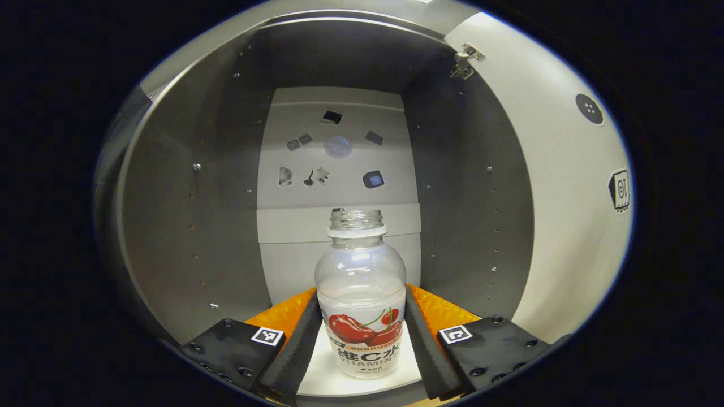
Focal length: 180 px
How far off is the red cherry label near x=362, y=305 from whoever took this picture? about 9.7 cm
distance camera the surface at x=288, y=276 about 31.6 cm
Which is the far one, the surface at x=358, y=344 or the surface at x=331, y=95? the surface at x=331, y=95
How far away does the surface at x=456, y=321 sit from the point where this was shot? about 7.9 cm
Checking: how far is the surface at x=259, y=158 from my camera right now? about 31.6 cm
